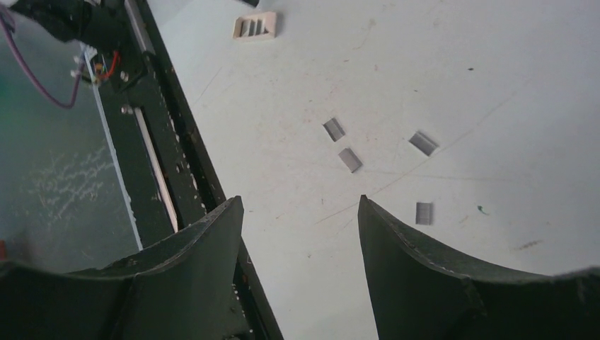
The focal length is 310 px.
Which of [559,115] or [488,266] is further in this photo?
[559,115]

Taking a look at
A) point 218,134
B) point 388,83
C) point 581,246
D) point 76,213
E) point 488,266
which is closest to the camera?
point 488,266

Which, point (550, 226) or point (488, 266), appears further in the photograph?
point (550, 226)

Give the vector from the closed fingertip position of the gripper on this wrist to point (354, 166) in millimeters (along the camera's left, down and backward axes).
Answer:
(-58, -21, -188)

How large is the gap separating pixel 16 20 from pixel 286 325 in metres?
0.852

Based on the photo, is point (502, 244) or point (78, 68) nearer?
point (502, 244)

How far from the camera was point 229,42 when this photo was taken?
0.434m

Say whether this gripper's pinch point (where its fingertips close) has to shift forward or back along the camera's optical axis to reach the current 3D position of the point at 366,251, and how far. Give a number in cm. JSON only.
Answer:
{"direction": "back", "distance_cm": 1.9}

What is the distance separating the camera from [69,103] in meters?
0.553

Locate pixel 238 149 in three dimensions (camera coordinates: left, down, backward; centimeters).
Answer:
(8.4, -2.7, -40.3)

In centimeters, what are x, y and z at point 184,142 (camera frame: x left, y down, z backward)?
(17.3, -4.1, -44.4)

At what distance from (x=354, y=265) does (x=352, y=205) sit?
0.064 metres

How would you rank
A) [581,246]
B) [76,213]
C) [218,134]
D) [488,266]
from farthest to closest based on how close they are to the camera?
[76,213] → [218,134] → [581,246] → [488,266]

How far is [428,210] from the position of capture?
0.306 meters

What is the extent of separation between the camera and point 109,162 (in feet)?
1.597

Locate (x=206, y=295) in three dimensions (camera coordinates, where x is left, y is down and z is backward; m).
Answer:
(0.029, 0.038, -0.093)

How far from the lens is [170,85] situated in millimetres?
475

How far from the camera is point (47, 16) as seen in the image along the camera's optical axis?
1.337ft

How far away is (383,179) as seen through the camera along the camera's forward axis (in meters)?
0.327

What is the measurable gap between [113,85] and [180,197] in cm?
24.1

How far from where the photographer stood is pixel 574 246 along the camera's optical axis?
0.849 ft

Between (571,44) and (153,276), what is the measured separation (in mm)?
380

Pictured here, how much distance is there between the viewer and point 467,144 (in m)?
0.301

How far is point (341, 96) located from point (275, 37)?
0.131 m

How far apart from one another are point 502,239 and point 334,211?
0.535ft

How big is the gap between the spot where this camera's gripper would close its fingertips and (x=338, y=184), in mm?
200

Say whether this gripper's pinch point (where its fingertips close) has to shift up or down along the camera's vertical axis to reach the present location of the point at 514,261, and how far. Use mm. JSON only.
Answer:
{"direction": "down", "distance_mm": 66}
